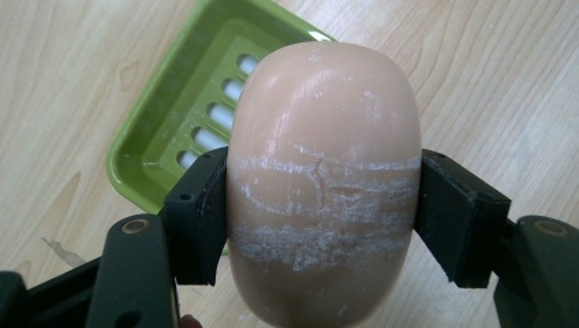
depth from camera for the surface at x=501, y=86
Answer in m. 0.174 m.
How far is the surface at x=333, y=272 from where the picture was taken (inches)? 2.8 in.
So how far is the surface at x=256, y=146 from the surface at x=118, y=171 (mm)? 121 mm.
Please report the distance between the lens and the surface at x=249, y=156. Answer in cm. 6.8 cm.
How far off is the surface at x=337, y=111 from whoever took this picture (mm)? 65 mm.
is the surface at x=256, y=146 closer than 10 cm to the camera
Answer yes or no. Yes.
